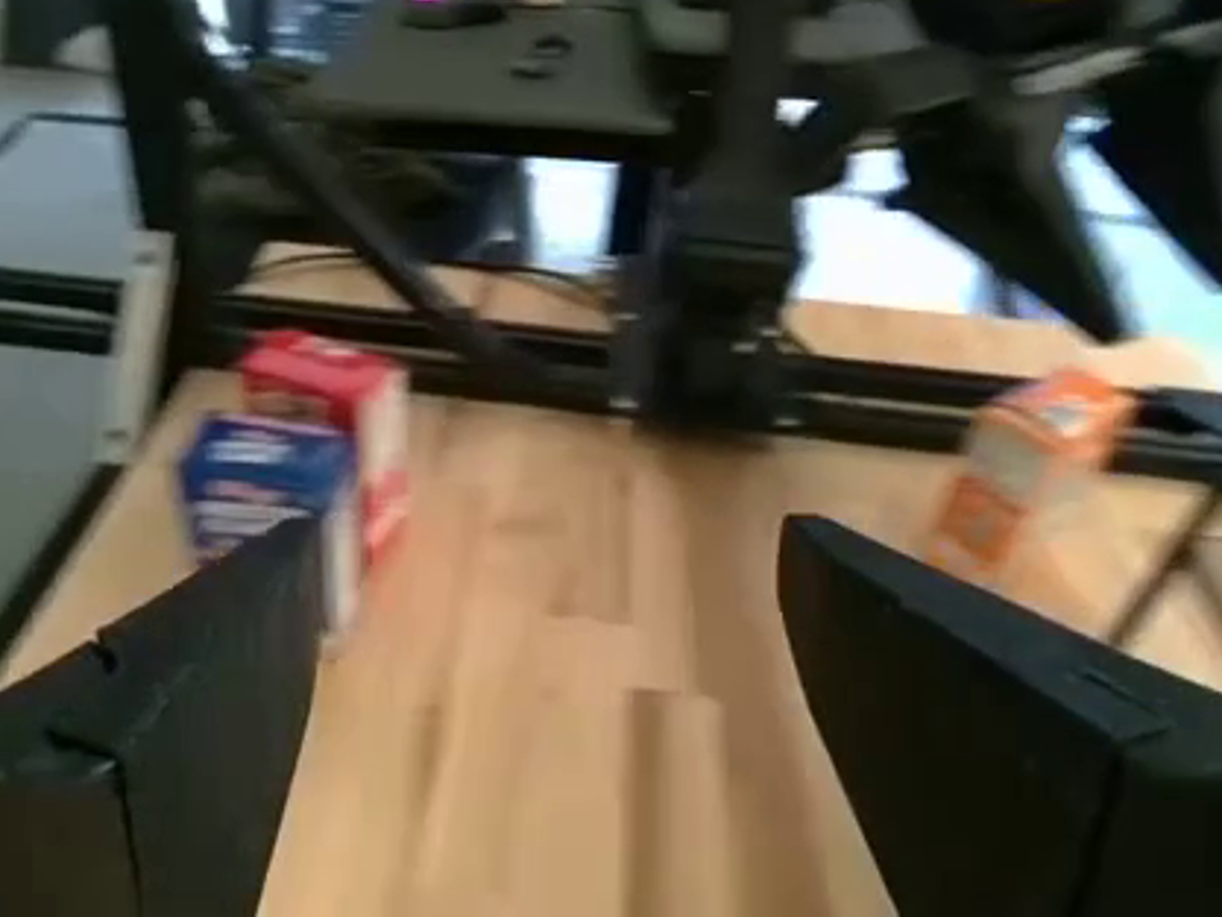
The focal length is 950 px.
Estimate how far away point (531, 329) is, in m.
0.714
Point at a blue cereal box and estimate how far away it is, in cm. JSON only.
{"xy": [268, 467], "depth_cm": 42.7}
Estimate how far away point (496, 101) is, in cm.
96.4
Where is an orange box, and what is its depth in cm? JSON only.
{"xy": [1050, 429], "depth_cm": 47.0}
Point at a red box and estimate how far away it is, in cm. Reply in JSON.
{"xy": [326, 385], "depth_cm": 47.9}
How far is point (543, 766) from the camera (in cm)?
45.2
